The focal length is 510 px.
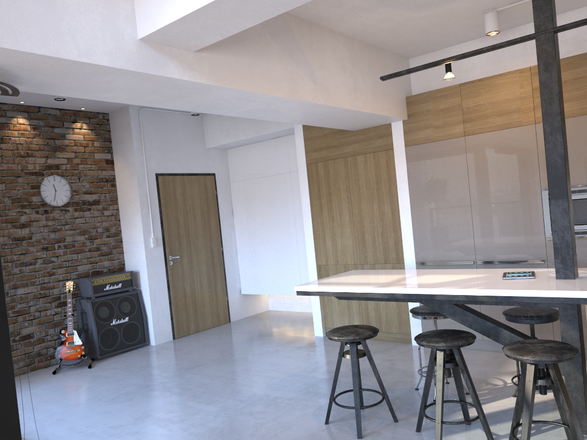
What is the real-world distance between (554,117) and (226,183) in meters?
5.08

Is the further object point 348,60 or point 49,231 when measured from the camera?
point 49,231

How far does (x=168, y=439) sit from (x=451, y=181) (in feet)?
10.7

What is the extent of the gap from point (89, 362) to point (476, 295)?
4.54 m

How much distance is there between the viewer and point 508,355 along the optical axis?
102 inches

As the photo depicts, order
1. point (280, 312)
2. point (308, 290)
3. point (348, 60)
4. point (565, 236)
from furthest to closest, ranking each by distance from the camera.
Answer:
point (280, 312) → point (348, 60) → point (308, 290) → point (565, 236)

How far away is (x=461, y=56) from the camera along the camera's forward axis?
3.20 metres

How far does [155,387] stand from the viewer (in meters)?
4.61

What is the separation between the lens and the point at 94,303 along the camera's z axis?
5.85 metres

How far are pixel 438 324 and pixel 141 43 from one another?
3.71m

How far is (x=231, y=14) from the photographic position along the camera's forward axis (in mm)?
2441

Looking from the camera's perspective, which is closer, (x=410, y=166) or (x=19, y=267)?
(x=410, y=166)

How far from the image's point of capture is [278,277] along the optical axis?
22.8 feet

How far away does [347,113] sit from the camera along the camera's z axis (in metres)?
4.36

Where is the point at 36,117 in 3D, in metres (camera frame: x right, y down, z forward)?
(-2.92, -1.26, 5.77)

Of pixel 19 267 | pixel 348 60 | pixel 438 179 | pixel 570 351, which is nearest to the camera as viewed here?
pixel 570 351

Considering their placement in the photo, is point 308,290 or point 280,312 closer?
point 308,290

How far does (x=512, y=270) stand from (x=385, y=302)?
6.43ft

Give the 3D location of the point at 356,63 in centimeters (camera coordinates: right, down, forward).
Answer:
(53, -139, 430)

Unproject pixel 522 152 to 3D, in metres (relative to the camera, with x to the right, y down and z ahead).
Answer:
(1.95, -0.64, 4.34)

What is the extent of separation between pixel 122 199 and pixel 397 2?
424 centimetres

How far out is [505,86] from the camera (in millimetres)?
4377

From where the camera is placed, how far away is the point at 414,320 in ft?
16.8
